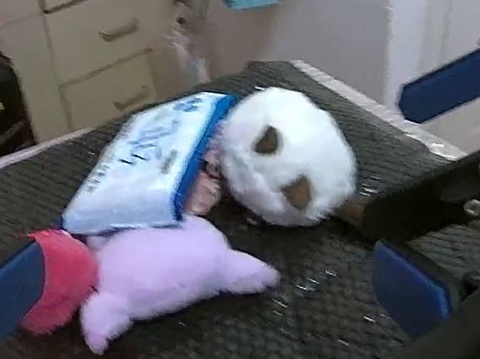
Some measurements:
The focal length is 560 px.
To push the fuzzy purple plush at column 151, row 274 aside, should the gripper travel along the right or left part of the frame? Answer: Left.
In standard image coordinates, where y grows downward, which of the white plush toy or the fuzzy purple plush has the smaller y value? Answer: The white plush toy.
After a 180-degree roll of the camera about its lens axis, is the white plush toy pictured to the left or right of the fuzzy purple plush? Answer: Left.
